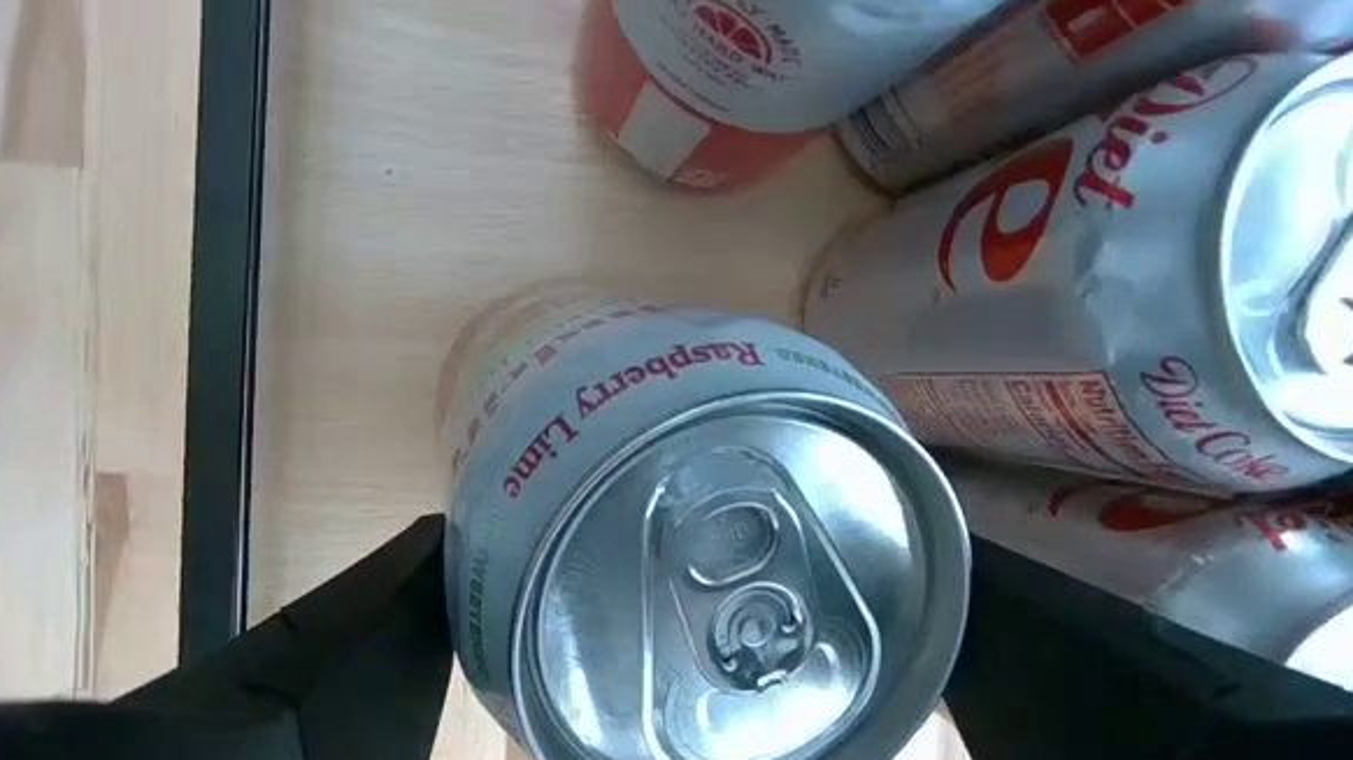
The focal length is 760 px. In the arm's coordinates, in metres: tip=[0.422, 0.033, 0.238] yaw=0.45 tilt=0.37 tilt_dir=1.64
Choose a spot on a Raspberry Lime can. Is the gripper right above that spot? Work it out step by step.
Raspberry Lime can: pixel (703, 570)
Where the gripper would land: (706, 546)
Error right in the picture ≈ -0.007 m
Error up in the picture ≈ 0.003 m
Picture right, in the arm's axes = (cos(yaw), sin(yaw)) = (cos(0.45), sin(0.45)) = (0.900, 0.435)
Picture up, in the arm's axes = (-sin(yaw), cos(yaw)) = (-0.435, 0.900)
Move = error right · picture right + error up · picture up = -0.007 · (0.900, 0.435) + 0.003 · (-0.435, 0.900) = (-0.008, 0.000) m
Goal = tip + move = (0.422, 0.033) + (-0.008, 0.000) = (0.414, 0.033) m
Distance to move = √((-0.008)² + 0.000²) = 0.008 m
Lined up (within 0.02 m)? 0.008 < 0.02, so yes
